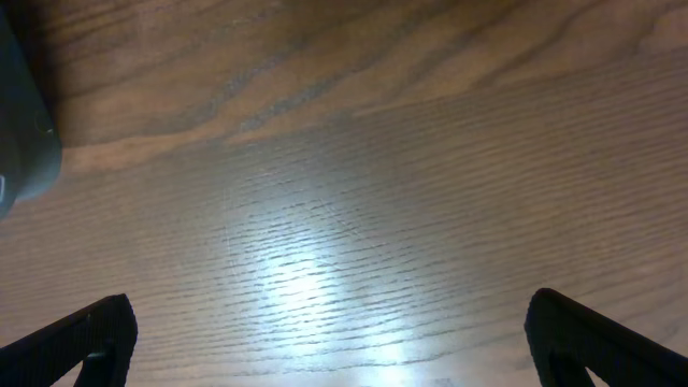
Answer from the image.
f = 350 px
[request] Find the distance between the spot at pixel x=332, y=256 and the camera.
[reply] Approximately 21.5 cm
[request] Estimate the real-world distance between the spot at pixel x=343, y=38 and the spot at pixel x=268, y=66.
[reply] Approximately 4.3 cm
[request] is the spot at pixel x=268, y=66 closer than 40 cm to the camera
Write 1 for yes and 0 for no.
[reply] 1
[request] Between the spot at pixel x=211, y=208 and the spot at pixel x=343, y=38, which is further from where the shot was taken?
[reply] The spot at pixel x=211, y=208
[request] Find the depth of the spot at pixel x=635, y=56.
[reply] Approximately 17.0 cm
